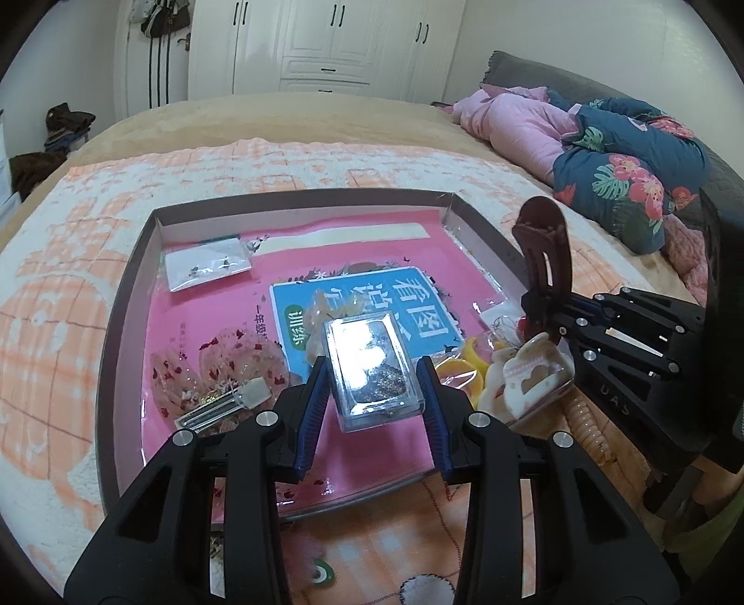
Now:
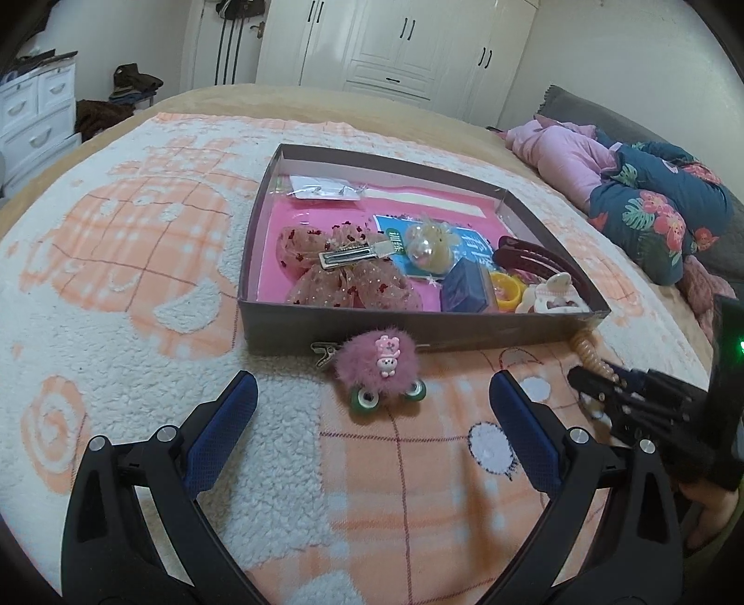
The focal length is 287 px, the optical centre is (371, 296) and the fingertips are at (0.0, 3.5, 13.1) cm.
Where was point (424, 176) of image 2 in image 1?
[340, 201]
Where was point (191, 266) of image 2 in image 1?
[83, 417]
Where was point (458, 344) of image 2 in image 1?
[379, 492]
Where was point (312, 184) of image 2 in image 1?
[189, 264]
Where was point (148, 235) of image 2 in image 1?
[43, 375]
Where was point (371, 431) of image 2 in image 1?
out of view
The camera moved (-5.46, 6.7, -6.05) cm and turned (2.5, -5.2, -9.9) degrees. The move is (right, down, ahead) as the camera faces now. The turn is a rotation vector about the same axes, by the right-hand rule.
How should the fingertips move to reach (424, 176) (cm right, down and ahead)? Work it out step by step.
In image 1: (340, 201)
Lens distortion: too large to triangulate
Depth ≈ 31.9 cm
Right of the camera ≈ 6.4 cm
Down from the camera ≈ -14.4 cm
Offset = (right, down, depth) - fingertips = (6.4, -14.4, 31.9) - (0.0, 3.5, 13.1) = (6.4, -17.9, 18.8) cm
Is that point where the fingertips would close? no
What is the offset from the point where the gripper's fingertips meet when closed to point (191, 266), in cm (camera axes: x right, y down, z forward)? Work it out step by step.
In image 1: (83, 417)
Lens distortion: too large to triangulate
Depth ≈ 16.4 cm
Right of the camera ≈ -12.0 cm
Down from the camera ≈ -2.0 cm
Offset = (right, down, depth) - fingertips = (-12.0, -2.0, 16.4) - (0.0, 3.5, 13.1) = (-12.0, -5.5, 3.3) cm
Is that point where the fingertips would close? no
